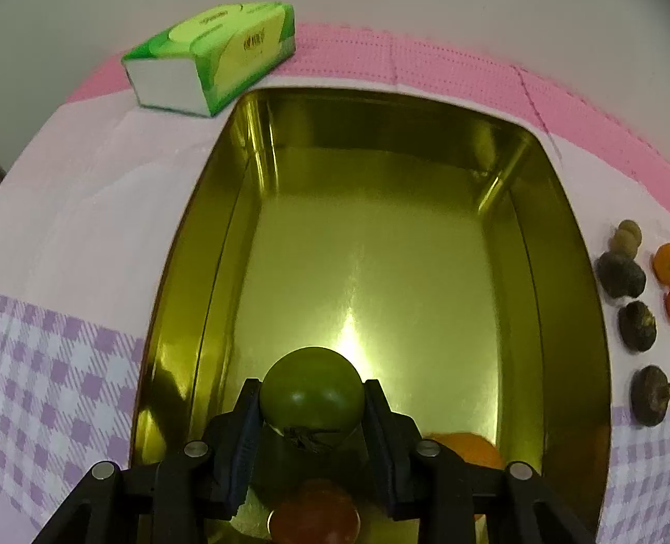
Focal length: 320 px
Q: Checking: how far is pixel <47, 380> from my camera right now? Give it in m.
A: 0.119 meters.
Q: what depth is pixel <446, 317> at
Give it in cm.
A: 15.2 centimeters.
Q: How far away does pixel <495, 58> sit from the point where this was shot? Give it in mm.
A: 303 millimeters.
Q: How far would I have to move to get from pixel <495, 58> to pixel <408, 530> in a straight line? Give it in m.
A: 0.468 meters.
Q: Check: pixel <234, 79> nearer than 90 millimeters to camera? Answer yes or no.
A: No.
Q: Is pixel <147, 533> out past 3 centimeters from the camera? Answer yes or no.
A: Yes.
